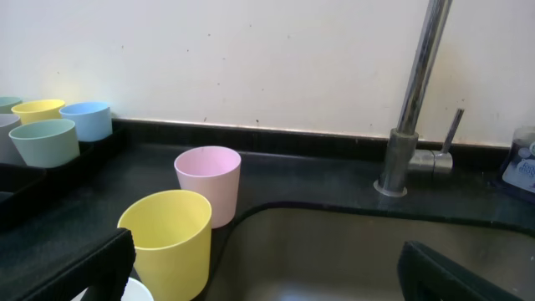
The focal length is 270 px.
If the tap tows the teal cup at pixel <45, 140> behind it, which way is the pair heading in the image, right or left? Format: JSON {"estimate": "right"}
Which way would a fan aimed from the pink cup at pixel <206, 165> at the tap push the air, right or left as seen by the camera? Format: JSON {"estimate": "right"}
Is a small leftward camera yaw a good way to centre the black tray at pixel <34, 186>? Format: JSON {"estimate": "yes"}
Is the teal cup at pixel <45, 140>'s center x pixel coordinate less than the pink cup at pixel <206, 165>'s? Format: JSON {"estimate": "yes"}
